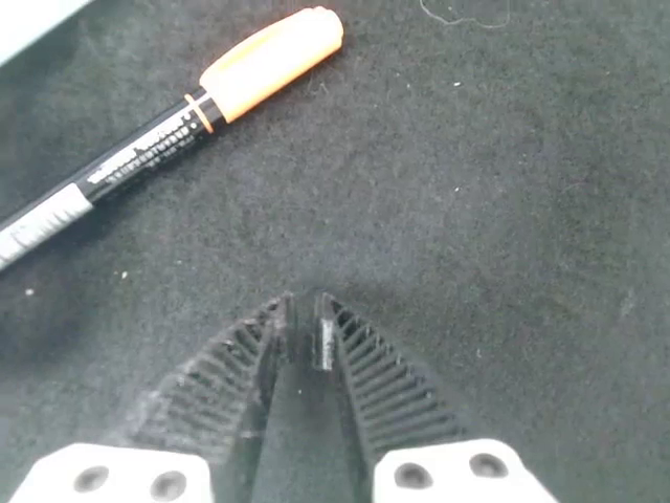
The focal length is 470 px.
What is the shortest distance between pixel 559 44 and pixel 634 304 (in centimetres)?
8.5

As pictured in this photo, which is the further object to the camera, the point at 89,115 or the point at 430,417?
the point at 89,115

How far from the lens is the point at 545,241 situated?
0.148 m

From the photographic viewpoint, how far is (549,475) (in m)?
0.144

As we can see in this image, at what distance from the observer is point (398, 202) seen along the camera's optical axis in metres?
0.143

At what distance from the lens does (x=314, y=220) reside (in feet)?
0.461

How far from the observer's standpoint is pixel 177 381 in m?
0.094

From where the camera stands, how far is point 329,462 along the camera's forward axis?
0.453 ft

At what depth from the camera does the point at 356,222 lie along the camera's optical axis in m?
0.142

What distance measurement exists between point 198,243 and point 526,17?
0.405 feet

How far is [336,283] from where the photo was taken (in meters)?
0.140

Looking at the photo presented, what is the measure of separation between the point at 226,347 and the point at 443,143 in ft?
0.292

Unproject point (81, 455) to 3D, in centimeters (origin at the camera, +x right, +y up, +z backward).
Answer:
(-3.9, -3.3, -7.5)

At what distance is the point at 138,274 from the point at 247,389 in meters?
0.059

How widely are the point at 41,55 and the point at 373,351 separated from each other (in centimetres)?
12.2

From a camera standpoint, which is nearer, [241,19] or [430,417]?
[430,417]

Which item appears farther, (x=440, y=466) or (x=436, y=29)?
(x=436, y=29)

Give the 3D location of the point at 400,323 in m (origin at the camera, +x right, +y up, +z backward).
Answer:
(0.021, -0.023, -0.142)

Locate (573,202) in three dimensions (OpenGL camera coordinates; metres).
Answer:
(0.076, 0.014, -0.149)

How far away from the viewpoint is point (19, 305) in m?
0.130

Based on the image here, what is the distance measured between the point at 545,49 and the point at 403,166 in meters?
0.060
